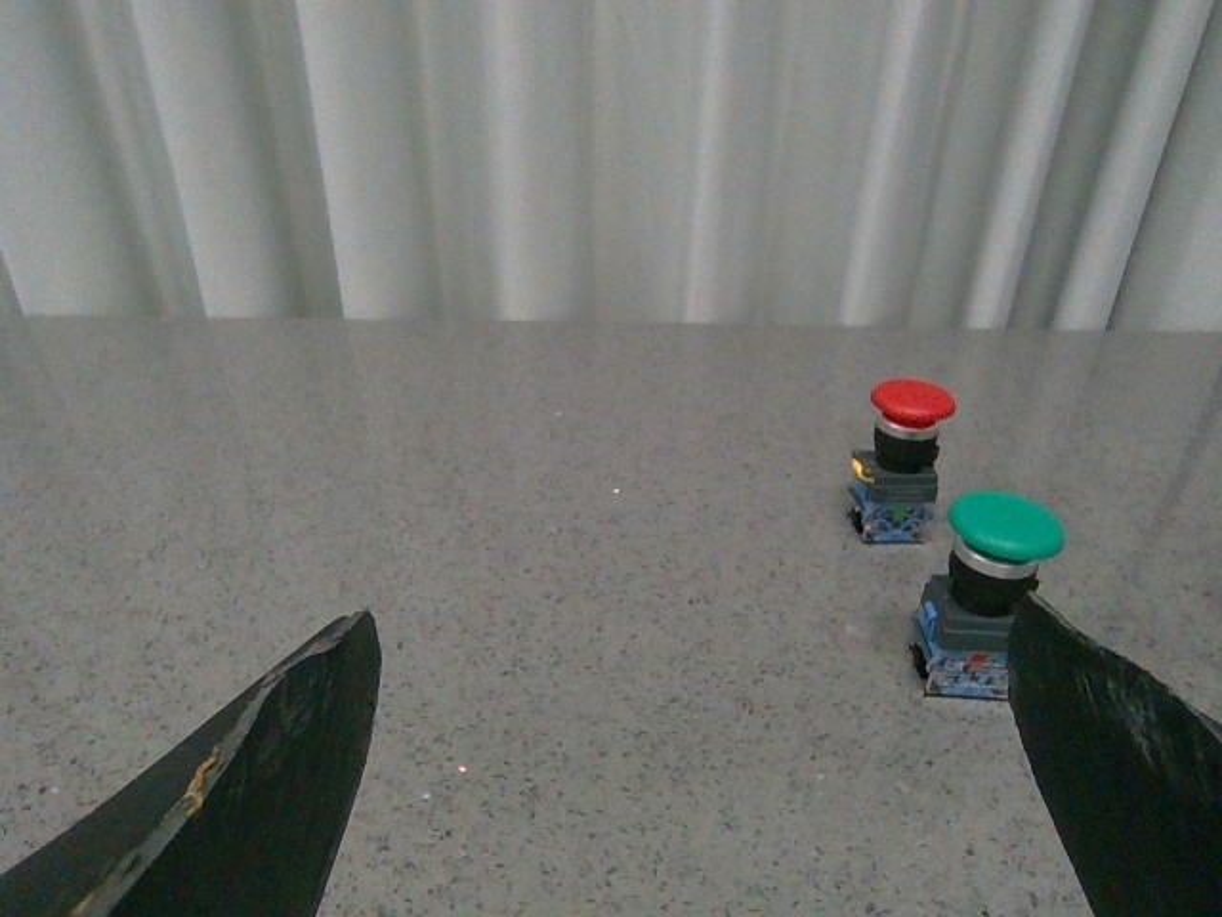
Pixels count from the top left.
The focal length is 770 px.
The photo places the red-capped button at (909, 402) at a depth of 349 mm.
The estimated width of the red-capped button at (909, 402) is 37 mm.
From the lens, the green-capped button at (1007, 526) is about 263 mm away.
